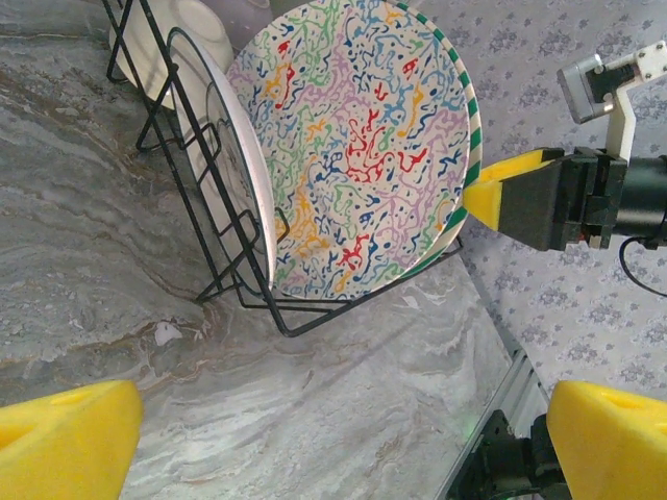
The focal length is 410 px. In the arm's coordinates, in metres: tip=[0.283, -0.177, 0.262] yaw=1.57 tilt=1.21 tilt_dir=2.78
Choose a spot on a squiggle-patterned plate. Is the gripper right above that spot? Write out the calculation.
Squiggle-patterned plate: at (348, 85)
Where the gripper would land: (64, 486)
Gap right in the picture ≈ 0.072 m
Gap up in the picture ≈ 0.284 m
Picture right, in the arm's axes = (cos(yaw), sin(yaw)) = (cos(1.57), sin(1.57)) = (0.001, 1.000)
Picture up, in the arm's axes = (-sin(yaw), cos(yaw)) = (-1.000, 0.001)
Move = gap right × picture right + gap up × picture up = 0.072 × (0.001, 1.000) + 0.284 × (-1.000, 0.001) = (-0.284, 0.072) m
New position = tip + move = (0.283, -0.177) + (-0.284, 0.072) = (-0.001, -0.105) m
Length of the move = √((-0.284)² + 0.072²) = 0.293 m
Lined up (within 0.02 m)? 0.293 ≥ 0.02, so no
